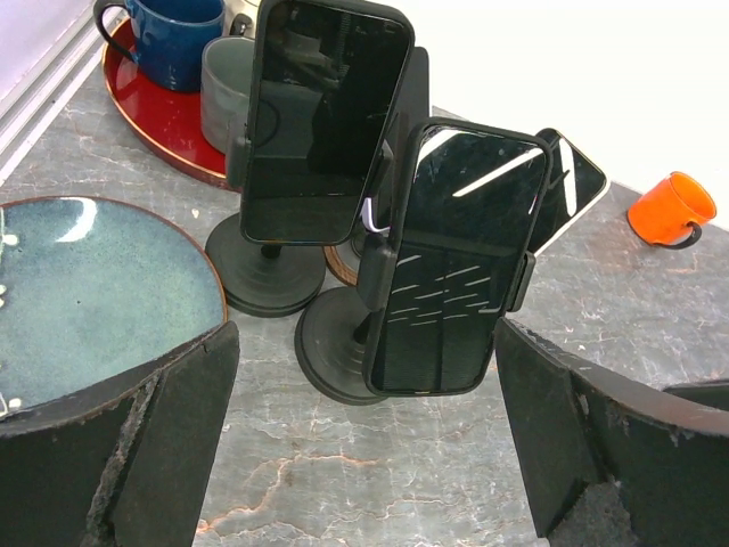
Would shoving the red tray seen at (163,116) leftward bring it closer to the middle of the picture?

No.

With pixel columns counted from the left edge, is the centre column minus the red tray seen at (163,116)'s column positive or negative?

Positive.

